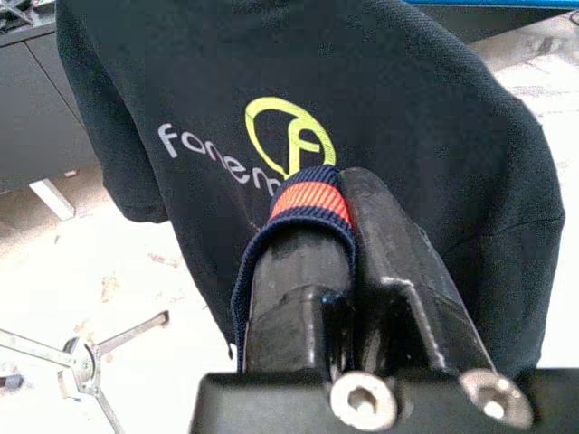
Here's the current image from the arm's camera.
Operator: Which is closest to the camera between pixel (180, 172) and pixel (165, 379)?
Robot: Pixel (180, 172) sits closer.
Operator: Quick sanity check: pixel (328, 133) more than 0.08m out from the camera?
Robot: Yes
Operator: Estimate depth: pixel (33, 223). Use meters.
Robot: That's 1.179m.
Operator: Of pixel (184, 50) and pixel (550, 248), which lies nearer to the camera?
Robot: pixel (550, 248)
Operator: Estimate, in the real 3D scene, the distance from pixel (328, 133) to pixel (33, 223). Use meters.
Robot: Roughly 1.299m in a straight line.
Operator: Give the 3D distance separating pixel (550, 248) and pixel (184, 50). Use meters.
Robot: 0.237m
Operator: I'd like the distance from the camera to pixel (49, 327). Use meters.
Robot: Its depth is about 0.915m.
